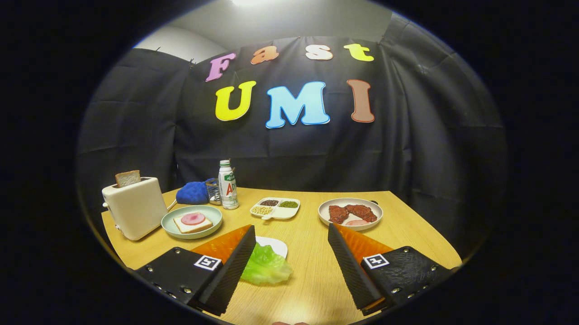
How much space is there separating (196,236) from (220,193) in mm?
275

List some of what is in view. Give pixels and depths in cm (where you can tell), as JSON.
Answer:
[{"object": "small white plate", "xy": [277, 244], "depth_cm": 30.1}, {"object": "wooden table", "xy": [312, 280]}, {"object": "blue cloth", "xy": [193, 193], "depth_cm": 52.5}, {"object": "white bottle", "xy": [228, 185], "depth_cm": 50.0}, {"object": "cream toaster", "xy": [135, 207]}, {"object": "green lettuce leaf", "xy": [266, 266]}]

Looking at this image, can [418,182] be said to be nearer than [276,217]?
No

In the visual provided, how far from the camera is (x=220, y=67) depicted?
86.5cm

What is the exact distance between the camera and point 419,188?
60.4 centimetres

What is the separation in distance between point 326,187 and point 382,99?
0.693 meters

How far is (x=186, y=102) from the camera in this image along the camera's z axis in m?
0.920

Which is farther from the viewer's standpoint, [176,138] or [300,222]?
[176,138]

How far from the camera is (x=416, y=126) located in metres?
0.605

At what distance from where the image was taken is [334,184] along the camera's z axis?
0.791m

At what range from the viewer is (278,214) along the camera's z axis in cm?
45.9

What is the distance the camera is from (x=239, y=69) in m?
0.846

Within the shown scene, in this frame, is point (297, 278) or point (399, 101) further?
point (399, 101)

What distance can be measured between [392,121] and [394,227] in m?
0.681

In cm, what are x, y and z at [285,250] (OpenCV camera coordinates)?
(-1.9, 20.6, 27.8)

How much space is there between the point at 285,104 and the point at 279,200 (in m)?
0.609

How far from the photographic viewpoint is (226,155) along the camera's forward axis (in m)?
0.891

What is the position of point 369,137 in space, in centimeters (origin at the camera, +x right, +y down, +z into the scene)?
(41.4, -19.5, 73.1)
